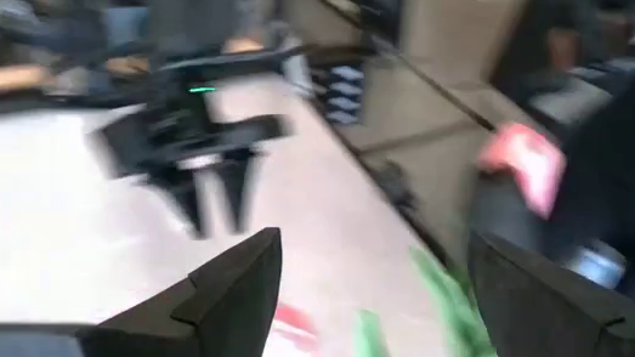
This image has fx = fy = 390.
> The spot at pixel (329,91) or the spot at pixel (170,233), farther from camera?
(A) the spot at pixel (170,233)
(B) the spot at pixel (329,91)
B
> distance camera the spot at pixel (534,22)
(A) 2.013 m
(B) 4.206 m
A
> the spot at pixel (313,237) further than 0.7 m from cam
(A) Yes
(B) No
B
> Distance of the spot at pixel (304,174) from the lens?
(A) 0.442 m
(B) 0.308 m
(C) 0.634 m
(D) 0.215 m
C
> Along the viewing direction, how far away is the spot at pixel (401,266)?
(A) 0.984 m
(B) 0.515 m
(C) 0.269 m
B
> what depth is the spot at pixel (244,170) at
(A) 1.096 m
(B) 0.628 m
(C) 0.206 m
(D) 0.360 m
D
